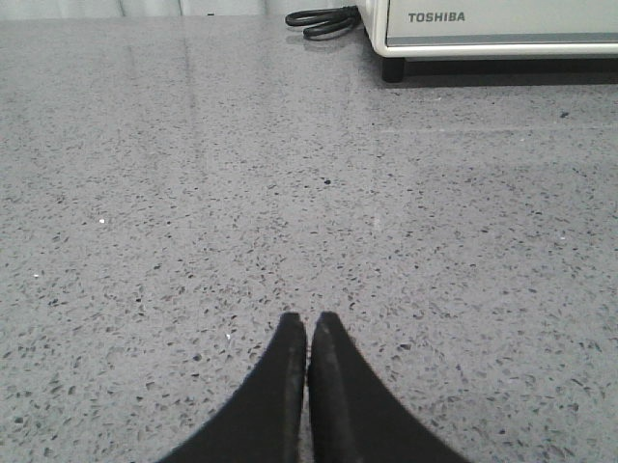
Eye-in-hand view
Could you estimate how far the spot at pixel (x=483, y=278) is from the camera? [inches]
7.7 in
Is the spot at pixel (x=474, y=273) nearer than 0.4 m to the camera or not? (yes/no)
yes
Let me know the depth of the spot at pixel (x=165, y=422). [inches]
5.8 in
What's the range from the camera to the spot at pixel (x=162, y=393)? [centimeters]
15.6 cm
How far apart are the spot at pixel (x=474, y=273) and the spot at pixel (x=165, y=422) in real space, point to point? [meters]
0.130 m
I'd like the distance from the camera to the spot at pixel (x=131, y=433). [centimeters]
14.5 cm
